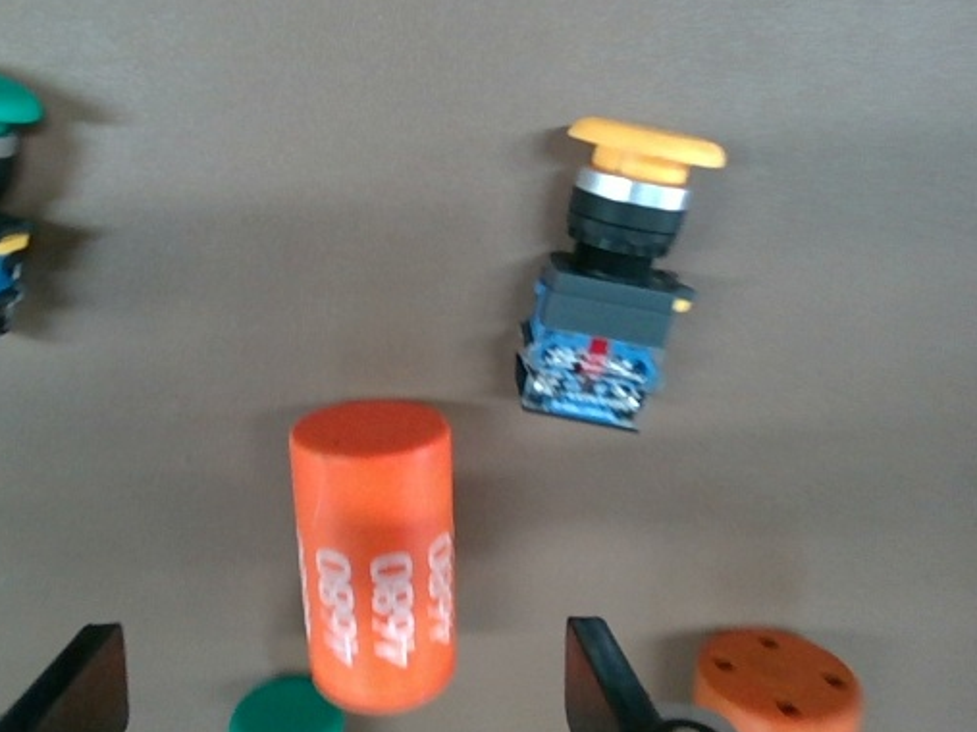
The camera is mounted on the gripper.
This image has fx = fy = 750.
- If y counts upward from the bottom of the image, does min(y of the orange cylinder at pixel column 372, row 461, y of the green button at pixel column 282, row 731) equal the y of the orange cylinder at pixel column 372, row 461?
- no
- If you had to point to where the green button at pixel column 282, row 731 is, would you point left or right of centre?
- left
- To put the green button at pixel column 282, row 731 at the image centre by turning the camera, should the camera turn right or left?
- left
